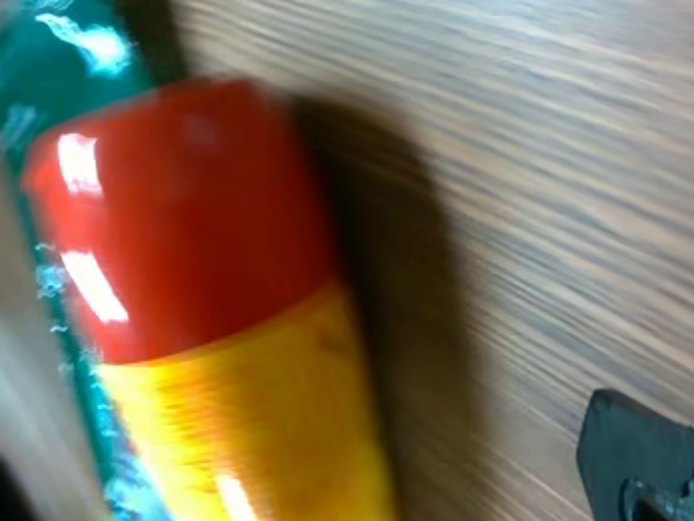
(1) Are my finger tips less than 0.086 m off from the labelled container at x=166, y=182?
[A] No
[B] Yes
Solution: [B]
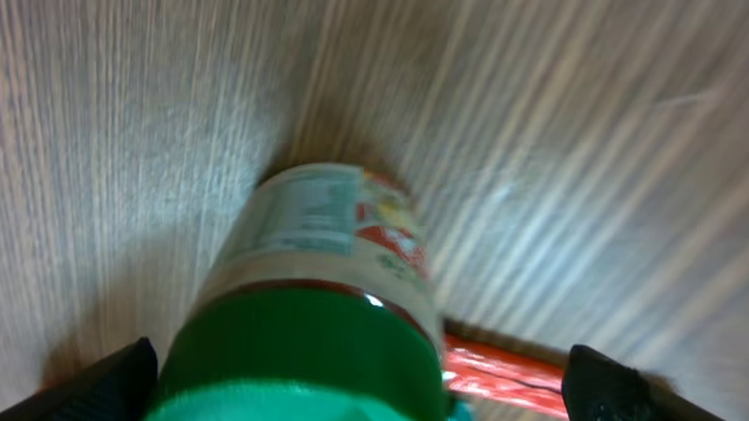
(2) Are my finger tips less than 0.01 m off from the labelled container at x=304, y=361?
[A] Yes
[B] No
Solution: [B]
